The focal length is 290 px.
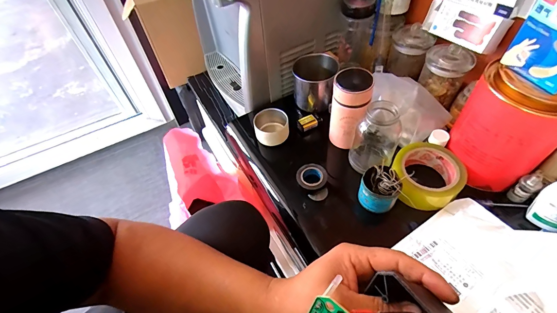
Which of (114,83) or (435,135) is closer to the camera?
(435,135)

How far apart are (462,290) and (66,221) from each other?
0.467m

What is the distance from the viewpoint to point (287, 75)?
61.8 cm

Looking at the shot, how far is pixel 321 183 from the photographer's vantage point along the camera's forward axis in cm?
48.8

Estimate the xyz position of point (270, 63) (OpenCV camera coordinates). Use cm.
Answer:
(-1.5, -18.6, 57.7)

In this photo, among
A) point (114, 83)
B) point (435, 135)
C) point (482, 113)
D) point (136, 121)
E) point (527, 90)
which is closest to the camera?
point (527, 90)

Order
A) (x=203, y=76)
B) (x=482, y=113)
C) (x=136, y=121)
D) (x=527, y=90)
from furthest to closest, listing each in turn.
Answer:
1. (x=136, y=121)
2. (x=203, y=76)
3. (x=482, y=113)
4. (x=527, y=90)

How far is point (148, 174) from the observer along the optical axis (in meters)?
1.063

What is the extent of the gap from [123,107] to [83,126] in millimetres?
172

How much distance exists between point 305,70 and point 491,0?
0.311m

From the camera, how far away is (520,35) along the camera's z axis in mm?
348

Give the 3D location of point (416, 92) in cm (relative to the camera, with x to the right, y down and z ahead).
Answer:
(24.8, -11.5, 51.9)

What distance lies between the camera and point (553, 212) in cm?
39.8

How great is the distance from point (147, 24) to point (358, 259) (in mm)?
833

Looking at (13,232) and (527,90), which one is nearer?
(13,232)

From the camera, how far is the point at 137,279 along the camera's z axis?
29.5cm

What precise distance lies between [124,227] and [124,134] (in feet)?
3.189

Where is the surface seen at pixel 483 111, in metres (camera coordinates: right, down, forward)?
(0.289, -0.063, 0.407)

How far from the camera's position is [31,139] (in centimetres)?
114.1

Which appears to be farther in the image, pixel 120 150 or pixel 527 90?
pixel 120 150

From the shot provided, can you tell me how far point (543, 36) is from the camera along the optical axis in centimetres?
32.7

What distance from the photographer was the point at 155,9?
77.0cm

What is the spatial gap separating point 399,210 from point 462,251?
12.4 centimetres
